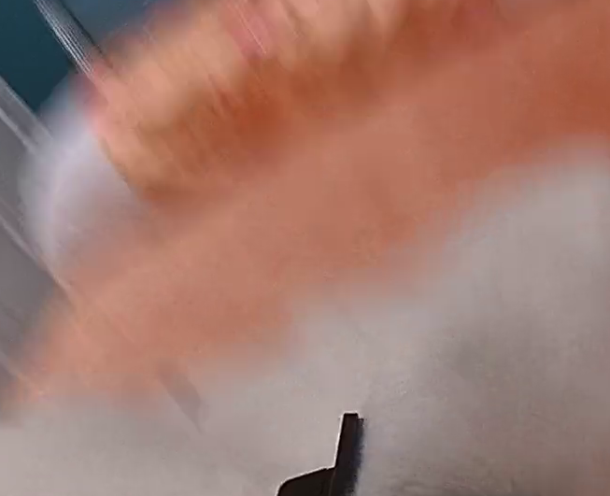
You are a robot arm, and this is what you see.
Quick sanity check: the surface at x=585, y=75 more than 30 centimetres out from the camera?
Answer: yep
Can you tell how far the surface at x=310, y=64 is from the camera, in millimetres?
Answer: 728 millimetres
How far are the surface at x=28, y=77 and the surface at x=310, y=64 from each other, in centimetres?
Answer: 159.9 centimetres
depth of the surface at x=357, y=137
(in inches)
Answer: 23.9 inches
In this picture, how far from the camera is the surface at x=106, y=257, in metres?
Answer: 1.048 metres
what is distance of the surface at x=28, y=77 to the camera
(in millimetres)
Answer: 1888 millimetres
